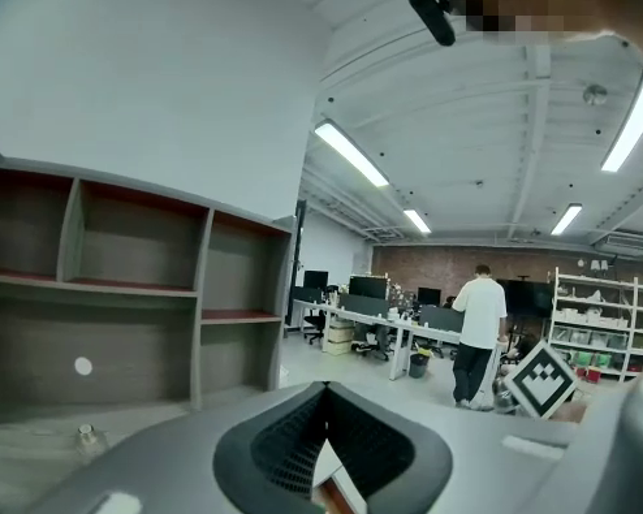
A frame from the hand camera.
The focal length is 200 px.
Say the depth of the white shirt at <478, 332>. Measure in meters.
Roughly 1.38m from the viewpoint.
Work out how far the point at <169, 223> is from the camera's viewpoint. Measure in meters.
That's 0.45m.
How far apart are the white shirt at <478, 332> and the point at <378, 246> in real space, point to point (meters)?
It's about 3.68m.
Depth-wise, which is further back, the point at <335, 103> or the point at <260, 204>?
Looks like the point at <335, 103>.
Would you say the point at <378, 246> or the point at <305, 302> is farther from the camera?
I think the point at <378, 246>.
